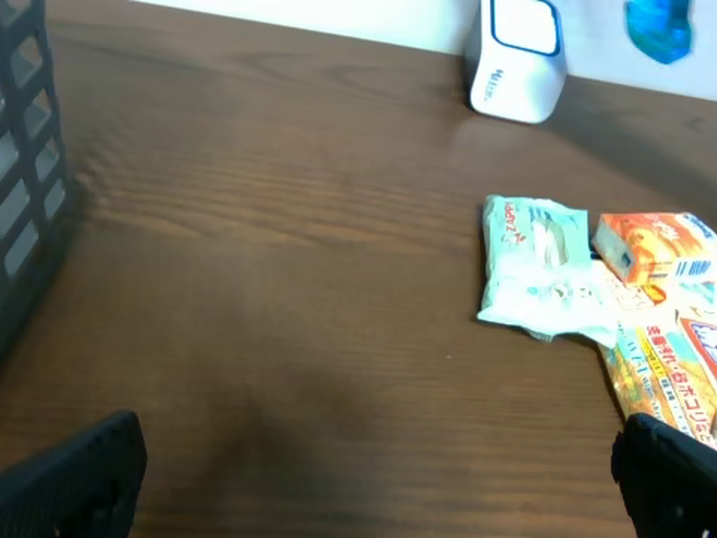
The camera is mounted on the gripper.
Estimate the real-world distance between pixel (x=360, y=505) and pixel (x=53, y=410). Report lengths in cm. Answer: ~14.3 cm
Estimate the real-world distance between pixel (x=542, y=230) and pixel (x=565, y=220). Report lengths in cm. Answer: ~2.8 cm
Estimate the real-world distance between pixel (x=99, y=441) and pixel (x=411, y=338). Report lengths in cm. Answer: ~21.4 cm
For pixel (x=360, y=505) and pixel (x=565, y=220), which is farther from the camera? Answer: pixel (x=565, y=220)
